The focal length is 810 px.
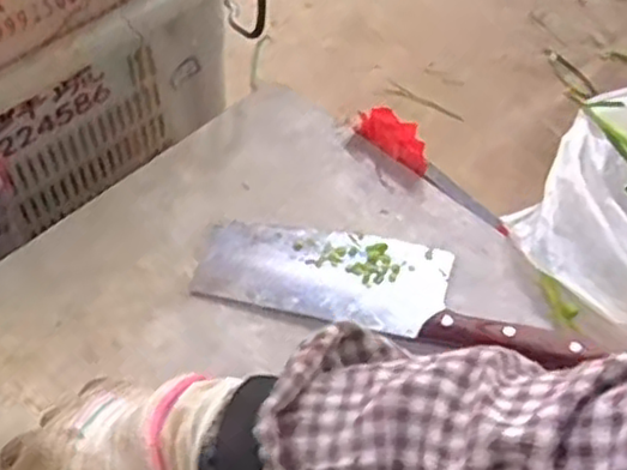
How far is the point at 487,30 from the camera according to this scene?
138.7cm

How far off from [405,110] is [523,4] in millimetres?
346

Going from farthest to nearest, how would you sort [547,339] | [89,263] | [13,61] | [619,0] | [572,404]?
[619,0], [13,61], [89,263], [547,339], [572,404]

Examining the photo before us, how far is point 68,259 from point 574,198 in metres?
0.377

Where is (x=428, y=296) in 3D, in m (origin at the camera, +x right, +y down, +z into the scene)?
(0.081, 0.043, 0.569)

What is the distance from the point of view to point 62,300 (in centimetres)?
57.6

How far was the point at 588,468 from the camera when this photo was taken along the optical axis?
290 millimetres

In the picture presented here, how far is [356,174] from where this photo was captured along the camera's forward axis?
659mm

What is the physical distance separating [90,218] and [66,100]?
0.163m

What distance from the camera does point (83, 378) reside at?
1.763ft

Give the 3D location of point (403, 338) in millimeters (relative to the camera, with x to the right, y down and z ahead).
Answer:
(61, 71, 550)

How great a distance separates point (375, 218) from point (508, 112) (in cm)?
66.5

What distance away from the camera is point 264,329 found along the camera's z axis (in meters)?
0.561

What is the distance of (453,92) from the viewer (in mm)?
1234

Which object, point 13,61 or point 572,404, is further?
point 13,61

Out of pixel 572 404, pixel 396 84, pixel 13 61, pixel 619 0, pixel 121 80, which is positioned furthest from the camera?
pixel 619 0

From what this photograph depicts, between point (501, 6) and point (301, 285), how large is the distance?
3.027 ft

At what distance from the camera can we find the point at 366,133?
0.682 meters

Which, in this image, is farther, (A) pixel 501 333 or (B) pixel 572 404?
(A) pixel 501 333

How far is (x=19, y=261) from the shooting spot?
0.599m

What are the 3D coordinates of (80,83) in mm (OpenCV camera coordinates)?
(-210, -137, 731)

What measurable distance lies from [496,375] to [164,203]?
1.204 feet

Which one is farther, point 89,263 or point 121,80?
point 121,80
